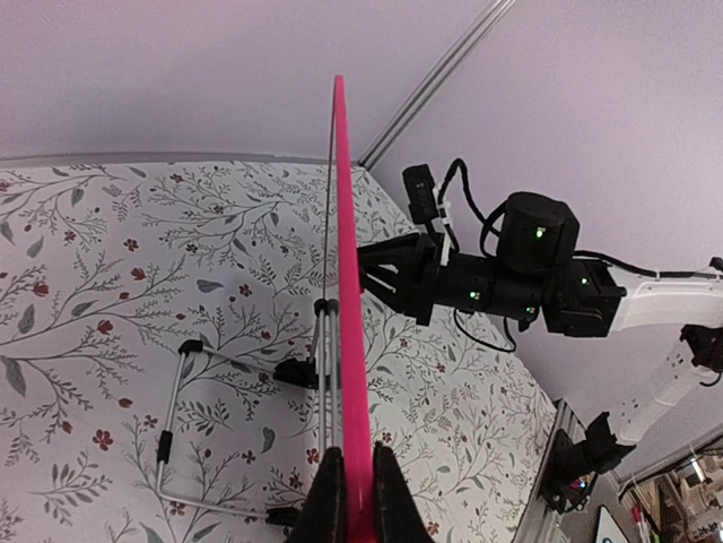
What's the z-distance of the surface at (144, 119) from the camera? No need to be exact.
Approx. 44 cm.
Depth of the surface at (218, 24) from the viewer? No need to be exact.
Approx. 40 cm.
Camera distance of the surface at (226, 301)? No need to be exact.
Approx. 41 cm.
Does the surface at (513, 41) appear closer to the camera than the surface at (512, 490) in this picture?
No.
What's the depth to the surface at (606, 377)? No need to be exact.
Approx. 69 cm.
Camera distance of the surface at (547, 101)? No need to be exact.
Approx. 68 cm.
